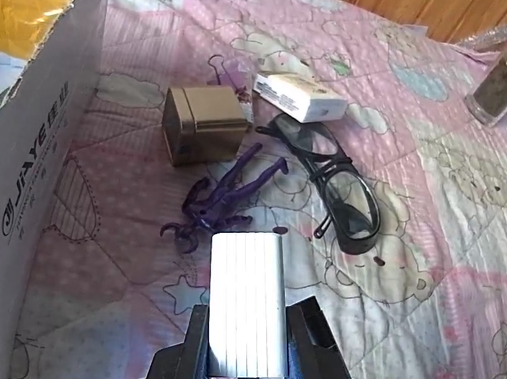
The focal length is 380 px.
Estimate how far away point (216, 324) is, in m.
0.11
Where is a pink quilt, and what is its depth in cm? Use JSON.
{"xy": [478, 293], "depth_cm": 31.3}
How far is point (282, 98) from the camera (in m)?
0.33
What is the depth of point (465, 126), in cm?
47.7
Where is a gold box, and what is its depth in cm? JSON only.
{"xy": [205, 125], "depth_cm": 26.2}
